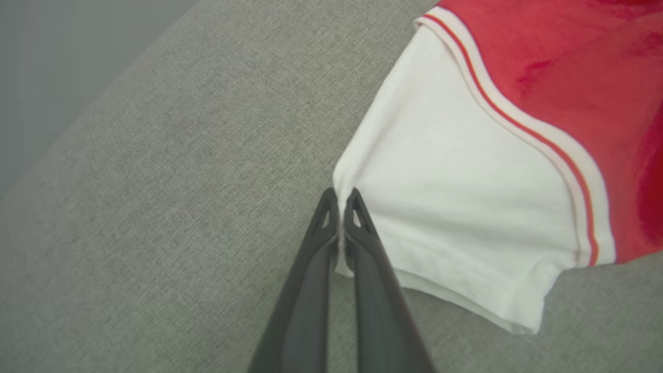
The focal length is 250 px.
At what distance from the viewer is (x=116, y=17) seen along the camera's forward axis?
1.092 ft

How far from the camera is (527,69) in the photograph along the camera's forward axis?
138 mm

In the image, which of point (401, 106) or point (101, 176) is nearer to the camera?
point (401, 106)

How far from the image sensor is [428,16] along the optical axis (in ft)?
0.468

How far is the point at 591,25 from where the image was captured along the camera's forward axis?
0.443 ft

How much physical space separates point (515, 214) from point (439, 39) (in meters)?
0.104

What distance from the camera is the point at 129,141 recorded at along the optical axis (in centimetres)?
17.5

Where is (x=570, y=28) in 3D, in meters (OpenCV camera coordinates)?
(0.138, -0.087, 0.137)

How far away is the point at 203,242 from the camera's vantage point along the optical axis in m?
0.147

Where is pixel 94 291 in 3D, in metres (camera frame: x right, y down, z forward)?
(-0.148, 0.071, 0.151)

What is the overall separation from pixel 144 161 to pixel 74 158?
0.069 meters

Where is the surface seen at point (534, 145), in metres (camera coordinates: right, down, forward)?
(0.104, -0.017, 0.126)

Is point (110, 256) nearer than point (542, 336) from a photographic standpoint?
No

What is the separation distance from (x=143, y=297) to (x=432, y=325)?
16.3 cm

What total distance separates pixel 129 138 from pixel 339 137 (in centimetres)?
15.1

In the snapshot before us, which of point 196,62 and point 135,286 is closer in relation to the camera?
point 135,286

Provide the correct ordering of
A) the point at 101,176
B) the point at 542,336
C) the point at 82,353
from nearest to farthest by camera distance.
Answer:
the point at 542,336 → the point at 82,353 → the point at 101,176

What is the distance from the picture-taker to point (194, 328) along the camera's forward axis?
137 millimetres

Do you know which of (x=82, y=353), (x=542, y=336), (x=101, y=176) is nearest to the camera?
(x=542, y=336)

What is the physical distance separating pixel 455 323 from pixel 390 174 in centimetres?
8.1

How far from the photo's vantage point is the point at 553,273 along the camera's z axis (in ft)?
0.397

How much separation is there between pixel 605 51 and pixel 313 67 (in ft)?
0.546

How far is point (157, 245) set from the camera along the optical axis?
0.151 m
